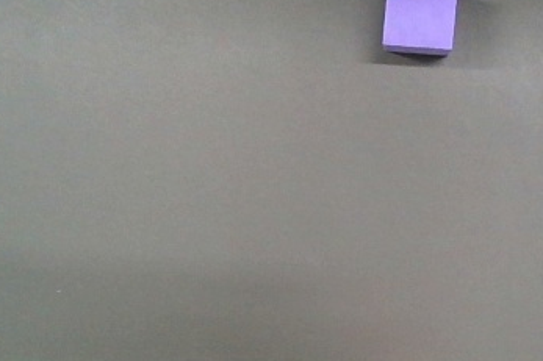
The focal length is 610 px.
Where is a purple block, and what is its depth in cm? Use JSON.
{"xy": [420, 21], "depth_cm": 52.6}
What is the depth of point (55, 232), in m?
0.647
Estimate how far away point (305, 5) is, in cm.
58.9
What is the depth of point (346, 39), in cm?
59.0
